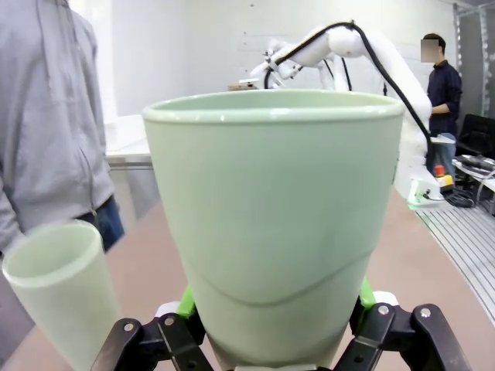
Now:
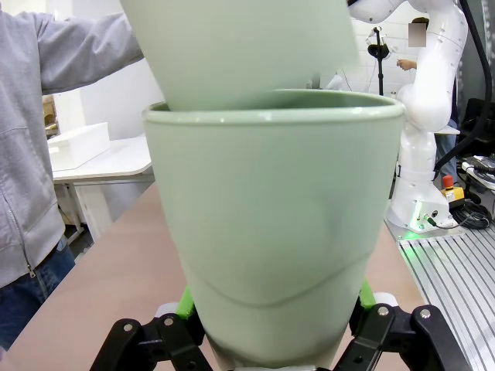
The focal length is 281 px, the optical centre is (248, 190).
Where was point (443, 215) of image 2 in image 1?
[435, 193]
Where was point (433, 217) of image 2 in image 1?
[427, 194]
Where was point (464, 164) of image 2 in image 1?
[453, 160]
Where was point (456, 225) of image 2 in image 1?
[446, 201]
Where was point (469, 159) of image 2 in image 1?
[458, 157]
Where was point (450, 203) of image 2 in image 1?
[441, 187]
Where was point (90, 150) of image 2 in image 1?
[129, 136]
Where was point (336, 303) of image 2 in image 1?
on the gripper
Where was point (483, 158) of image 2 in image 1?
[470, 157]
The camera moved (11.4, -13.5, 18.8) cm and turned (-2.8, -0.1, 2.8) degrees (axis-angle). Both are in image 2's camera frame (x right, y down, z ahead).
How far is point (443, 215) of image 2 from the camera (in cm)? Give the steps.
In image 1: (435, 193)
Lens distortion: too large to triangulate
Estimated depth ≈ 67.7 cm
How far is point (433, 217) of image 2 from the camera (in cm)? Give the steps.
In image 1: (427, 194)
Lens distortion: too large to triangulate
Estimated depth ≈ 67.6 cm
